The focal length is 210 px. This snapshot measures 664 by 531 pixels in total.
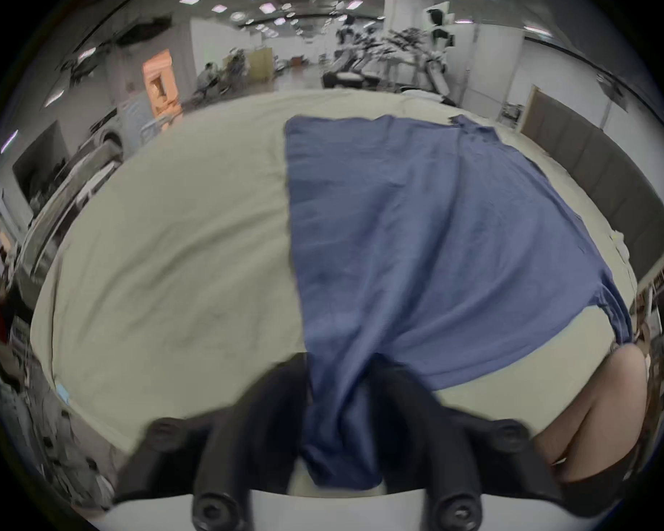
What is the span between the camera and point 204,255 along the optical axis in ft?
0.510

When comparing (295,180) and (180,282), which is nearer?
(180,282)

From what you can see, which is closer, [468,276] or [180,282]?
[180,282]

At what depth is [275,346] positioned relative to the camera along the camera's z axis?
116mm

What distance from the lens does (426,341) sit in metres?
0.142

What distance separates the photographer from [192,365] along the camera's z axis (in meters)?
0.106

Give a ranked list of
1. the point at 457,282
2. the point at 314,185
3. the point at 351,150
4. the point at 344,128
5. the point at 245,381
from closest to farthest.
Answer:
the point at 245,381, the point at 457,282, the point at 314,185, the point at 351,150, the point at 344,128

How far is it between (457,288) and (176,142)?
0.677 m

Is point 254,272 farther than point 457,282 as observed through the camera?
No

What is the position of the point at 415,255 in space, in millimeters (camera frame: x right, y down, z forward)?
(75, -9, 172)

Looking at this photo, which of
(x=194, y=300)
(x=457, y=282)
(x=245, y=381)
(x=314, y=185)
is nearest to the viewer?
(x=245, y=381)

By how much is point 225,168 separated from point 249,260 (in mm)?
184

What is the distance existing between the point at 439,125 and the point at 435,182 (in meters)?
0.303

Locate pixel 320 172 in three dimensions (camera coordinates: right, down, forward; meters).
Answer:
(-0.013, -0.106, 0.220)

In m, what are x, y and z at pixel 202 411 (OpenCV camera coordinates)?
(-0.081, 0.090, 0.089)

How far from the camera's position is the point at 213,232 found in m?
0.171

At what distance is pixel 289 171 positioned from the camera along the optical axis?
22.4 cm

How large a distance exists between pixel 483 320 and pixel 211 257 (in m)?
0.249

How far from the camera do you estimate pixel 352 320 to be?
5.43 inches

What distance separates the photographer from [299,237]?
16.5 centimetres

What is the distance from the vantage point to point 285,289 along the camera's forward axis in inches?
5.41

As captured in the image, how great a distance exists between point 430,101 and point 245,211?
1.000m

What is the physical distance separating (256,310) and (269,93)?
3.188 feet
